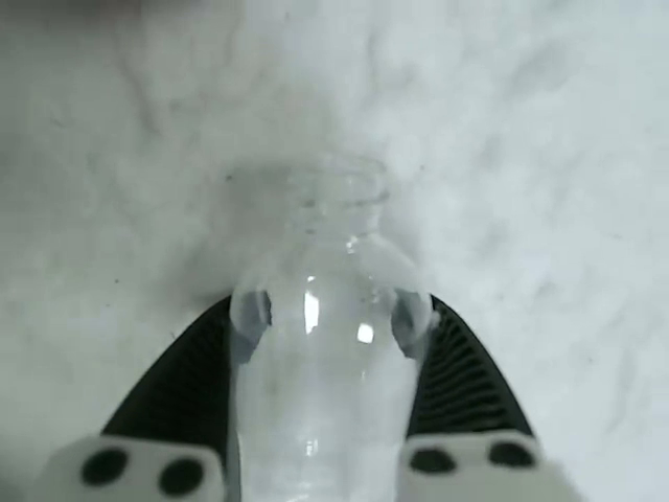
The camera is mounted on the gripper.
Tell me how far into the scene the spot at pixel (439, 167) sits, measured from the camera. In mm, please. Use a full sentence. From where the picture was taken, the spot at pixel (439, 167) is about 131 mm away.
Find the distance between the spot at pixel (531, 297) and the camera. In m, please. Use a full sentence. The z-distance from the camera to the spot at pixel (531, 297) is 0.143 m.
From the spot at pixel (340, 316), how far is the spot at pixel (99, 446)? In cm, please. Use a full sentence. Measured in 3D, the distance from the spot at pixel (340, 316) to the spot at pixel (99, 446) is 6.6 cm.
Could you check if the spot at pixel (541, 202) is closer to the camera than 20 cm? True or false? True
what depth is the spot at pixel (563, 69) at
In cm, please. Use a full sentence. The spot at pixel (563, 69) is at a depth of 12.5 cm.
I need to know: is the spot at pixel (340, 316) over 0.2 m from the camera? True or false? False
